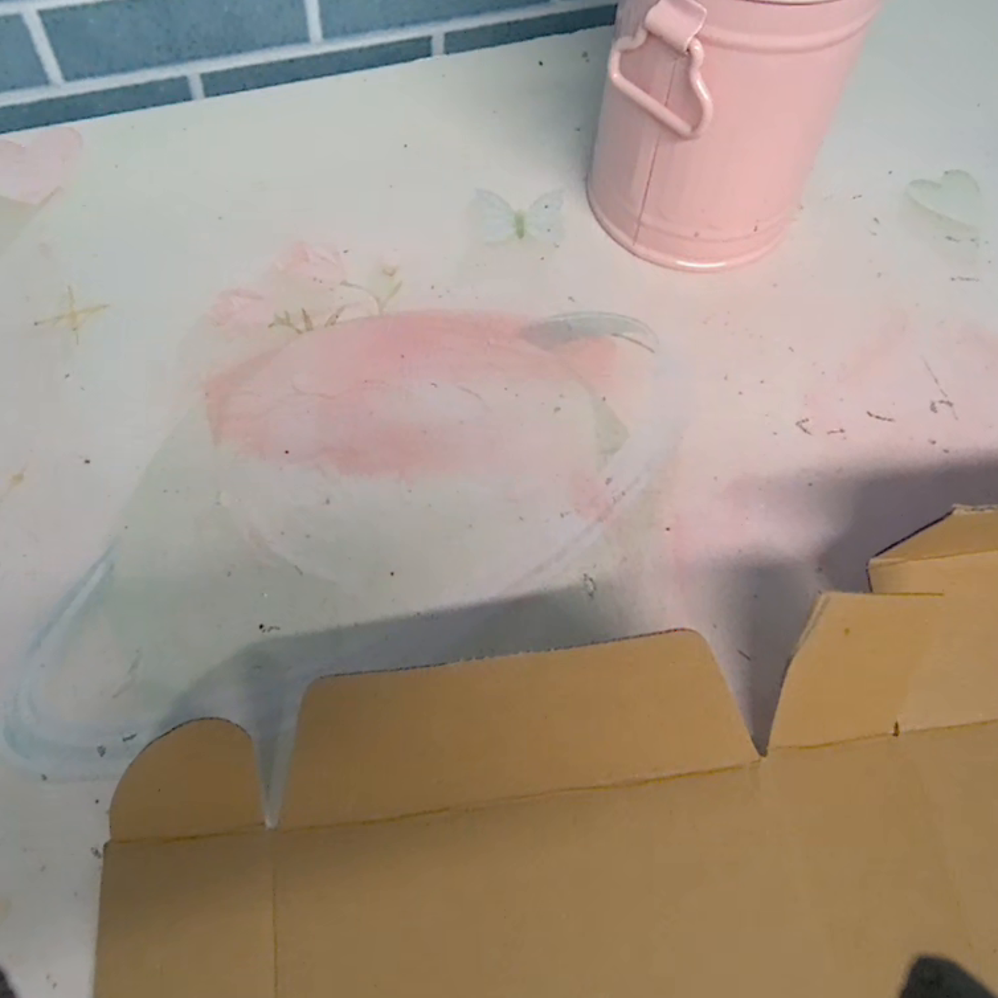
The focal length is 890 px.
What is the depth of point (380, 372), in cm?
36.5
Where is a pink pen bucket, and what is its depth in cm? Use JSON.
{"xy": [727, 68], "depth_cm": 31.2}
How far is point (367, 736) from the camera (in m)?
0.265
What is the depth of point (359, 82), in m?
0.454
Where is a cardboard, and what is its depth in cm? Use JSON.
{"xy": [542, 972], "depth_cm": 25.9}
